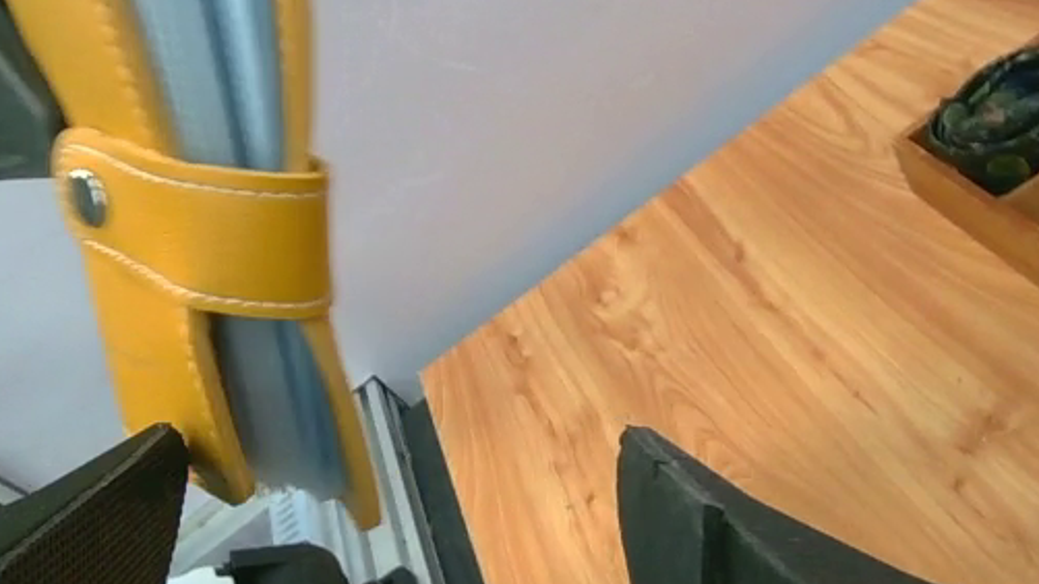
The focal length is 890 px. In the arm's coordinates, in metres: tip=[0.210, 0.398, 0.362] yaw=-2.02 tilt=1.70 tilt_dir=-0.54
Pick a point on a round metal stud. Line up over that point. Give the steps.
Round metal stud: at (87, 197)
Going straight down, the gripper lands at: (401, 449)
Offset right in the image ~ -0.021 m
Offset up in the image ~ 0.021 m
Image right, in the arm's axes = (cos(yaw), sin(yaw)) = (cos(-2.02), sin(-2.02)) = (-0.434, -0.901)
Image up, in the arm's axes = (-sin(yaw), cos(yaw)) = (0.901, -0.434)
Move = offset right * image right + offset up * image up = -0.021 * (-0.434, -0.901) + 0.021 * (0.901, -0.434) = (0.028, 0.010) m
New position = tip + move = (0.210, 0.398) + (0.028, 0.010) = (0.238, 0.408) m
Length of the move = sqrt(0.028**2 + 0.010**2) = 0.030 m
Lined up to begin with (within 0.02 m)? 0.030 >= 0.02, so no
